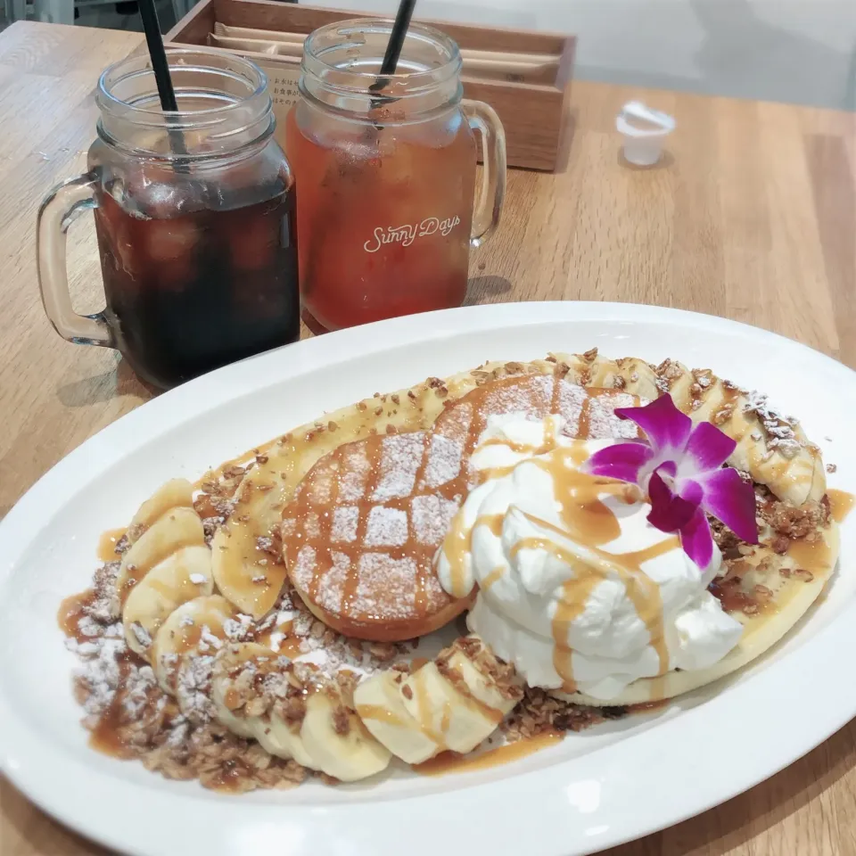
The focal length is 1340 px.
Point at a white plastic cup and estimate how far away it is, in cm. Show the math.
Location: (643, 133)
Edges: (639, 101), (647, 166)
Apparent size = sqrt((647 - 639)^2 + (166 - 101)^2) = 65 px
Real size: about 3.9 cm
Depth = focal length * real size / apparent size = 1340 * 3.9 / 65 = 80.4 cm
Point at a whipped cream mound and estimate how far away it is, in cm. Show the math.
Location: (575, 569)
Edges: (473, 465), (703, 668)
Apparent size = sqrt((703 - 473)^2 + (668 - 465)^2) = 307 px
Real size: about 10.3 cm
Depth = focal length * real size / apparent size = 1340 * 10.3 / 307 = 45.0 cm
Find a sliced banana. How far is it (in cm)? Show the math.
Location: (311, 721)
Edges: (217, 664), (381, 769)
Apparent size = sqrt((381 - 217)^2 + (769 - 664)^2) = 195 px
Real size: about 6.4 cm
Depth = focal length * real size / apparent size = 1340 * 6.4 / 195 = 44.0 cm
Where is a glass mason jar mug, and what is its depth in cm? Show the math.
Location: (182, 220)
Edges: (168, 386), (190, 52)
Apparent size = sqrt((190 - 168)^2 + (386 - 52)^2) = 335 px
Real size: about 13.4 cm
Depth = focal length * real size / apparent size = 1340 * 13.4 / 335 = 53.6 cm
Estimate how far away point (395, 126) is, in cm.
55.0
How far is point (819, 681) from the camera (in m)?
0.447
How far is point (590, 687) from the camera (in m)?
0.452
